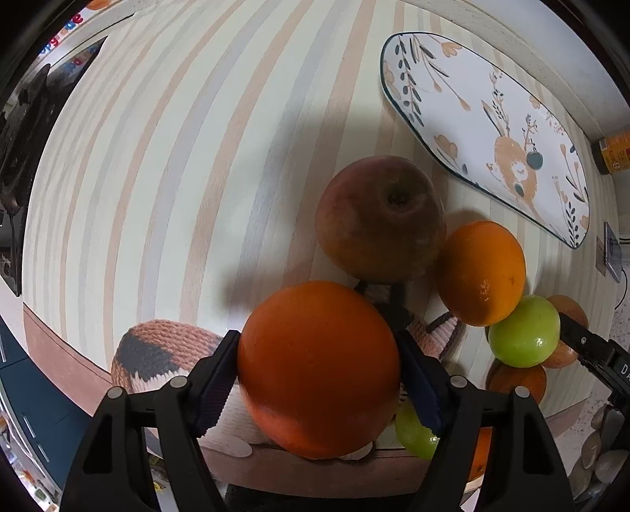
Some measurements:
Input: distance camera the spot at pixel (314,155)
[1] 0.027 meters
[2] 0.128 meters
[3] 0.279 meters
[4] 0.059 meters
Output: [2] 0.128 meters
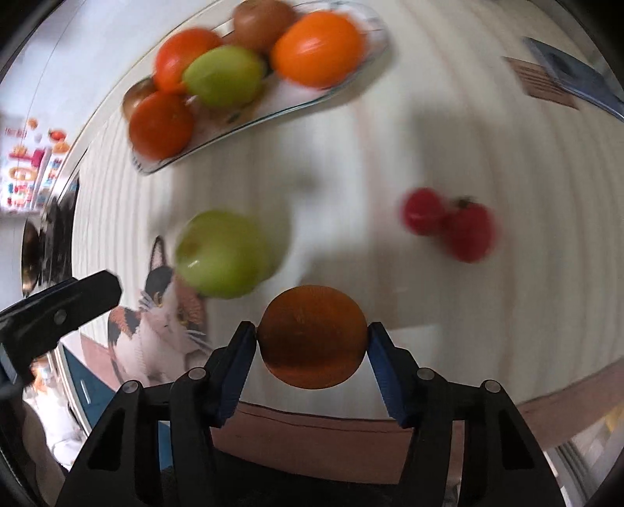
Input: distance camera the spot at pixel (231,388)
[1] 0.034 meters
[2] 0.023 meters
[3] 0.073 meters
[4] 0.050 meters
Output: [3] 0.073 meters
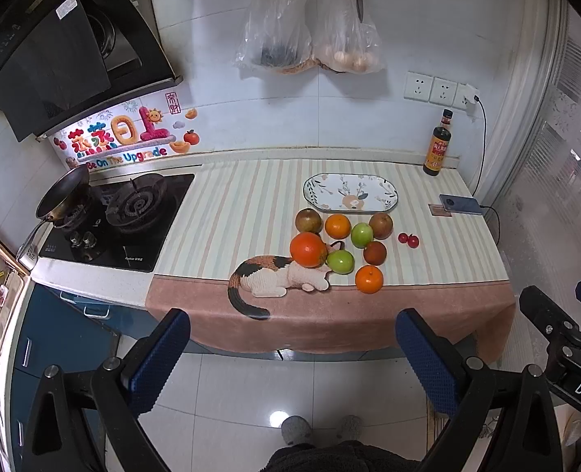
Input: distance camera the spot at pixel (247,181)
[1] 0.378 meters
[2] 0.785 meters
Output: [2] 0.785 meters
